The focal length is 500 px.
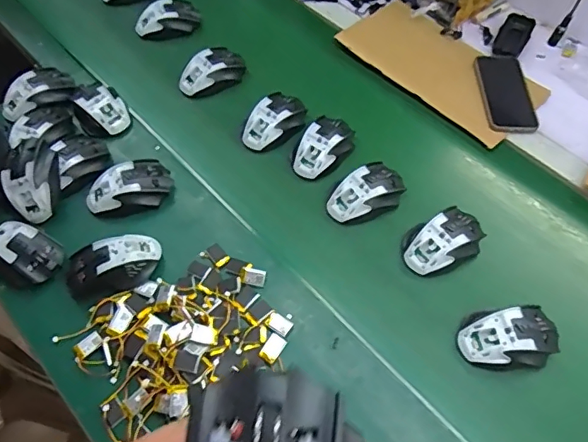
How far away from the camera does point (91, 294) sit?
2.073ft

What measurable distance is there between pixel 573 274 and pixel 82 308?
0.650m

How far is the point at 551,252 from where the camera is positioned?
69.9cm

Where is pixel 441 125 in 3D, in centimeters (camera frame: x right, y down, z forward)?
(23.6, -15.2, 80.1)

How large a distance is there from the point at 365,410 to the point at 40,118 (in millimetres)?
642

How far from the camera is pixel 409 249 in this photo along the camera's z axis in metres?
0.670

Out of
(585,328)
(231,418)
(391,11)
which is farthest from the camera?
(391,11)

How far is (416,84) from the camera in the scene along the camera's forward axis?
0.839 m

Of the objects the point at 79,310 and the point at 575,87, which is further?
the point at 575,87

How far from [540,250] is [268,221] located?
38.7 centimetres

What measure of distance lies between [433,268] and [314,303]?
0.535ft

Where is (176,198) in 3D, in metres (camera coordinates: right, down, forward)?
(-0.171, -0.033, 0.730)

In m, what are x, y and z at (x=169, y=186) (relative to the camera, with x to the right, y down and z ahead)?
(-0.180, -0.050, 0.727)

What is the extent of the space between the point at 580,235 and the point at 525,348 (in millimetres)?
225

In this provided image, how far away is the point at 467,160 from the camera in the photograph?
768mm

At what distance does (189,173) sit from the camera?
2.474 ft

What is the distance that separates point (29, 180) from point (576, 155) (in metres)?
0.795

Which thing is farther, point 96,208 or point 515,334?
point 96,208

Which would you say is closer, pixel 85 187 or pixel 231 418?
pixel 231 418

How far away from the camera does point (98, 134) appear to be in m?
0.793

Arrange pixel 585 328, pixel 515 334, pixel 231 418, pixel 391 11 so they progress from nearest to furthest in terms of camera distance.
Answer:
pixel 231 418
pixel 515 334
pixel 585 328
pixel 391 11

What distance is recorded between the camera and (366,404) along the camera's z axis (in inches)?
22.01

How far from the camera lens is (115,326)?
613mm
